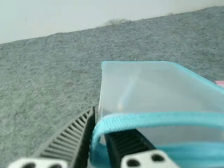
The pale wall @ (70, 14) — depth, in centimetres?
40.6 centimetres or so.
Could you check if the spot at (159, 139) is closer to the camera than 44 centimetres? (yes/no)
yes
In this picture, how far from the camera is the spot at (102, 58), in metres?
Close to 0.329 metres.
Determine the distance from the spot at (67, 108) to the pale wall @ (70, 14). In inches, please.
My estimate is 10.6 inches.
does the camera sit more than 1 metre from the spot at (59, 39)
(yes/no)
no
